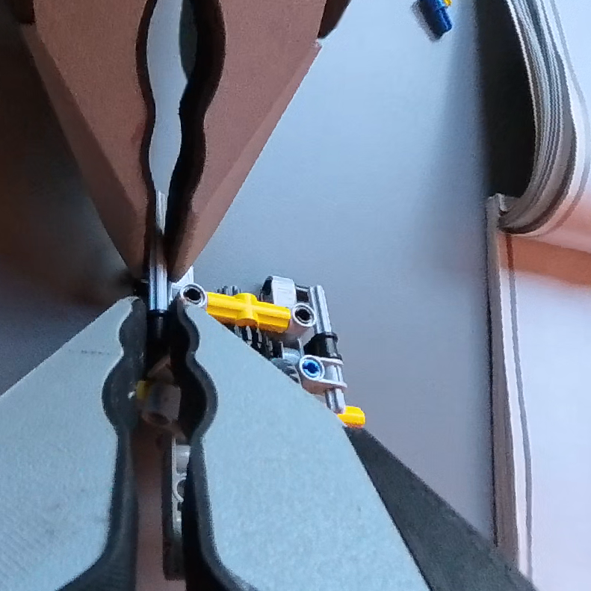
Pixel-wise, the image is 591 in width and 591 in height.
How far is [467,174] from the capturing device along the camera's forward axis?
0.24m

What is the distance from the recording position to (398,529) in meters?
0.08

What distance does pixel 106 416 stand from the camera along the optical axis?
0.09 metres

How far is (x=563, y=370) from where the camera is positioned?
232 mm

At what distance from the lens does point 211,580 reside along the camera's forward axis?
6.9 cm

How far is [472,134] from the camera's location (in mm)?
243

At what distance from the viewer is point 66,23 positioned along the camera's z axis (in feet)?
0.38

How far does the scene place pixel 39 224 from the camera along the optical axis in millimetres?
156
